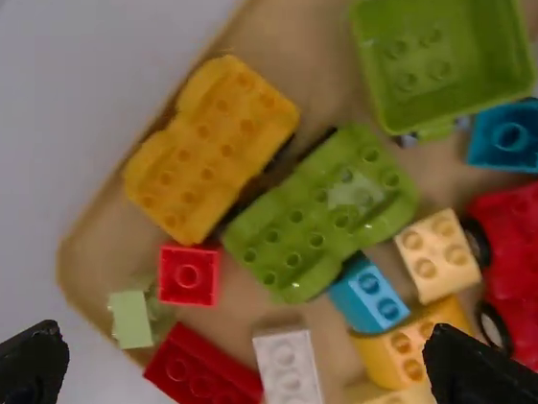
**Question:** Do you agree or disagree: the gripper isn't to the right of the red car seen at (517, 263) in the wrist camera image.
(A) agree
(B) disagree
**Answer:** (A)

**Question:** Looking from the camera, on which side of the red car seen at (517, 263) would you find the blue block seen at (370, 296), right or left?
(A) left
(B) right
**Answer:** (A)

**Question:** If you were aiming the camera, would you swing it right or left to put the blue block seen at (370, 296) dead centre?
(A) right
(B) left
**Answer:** (A)

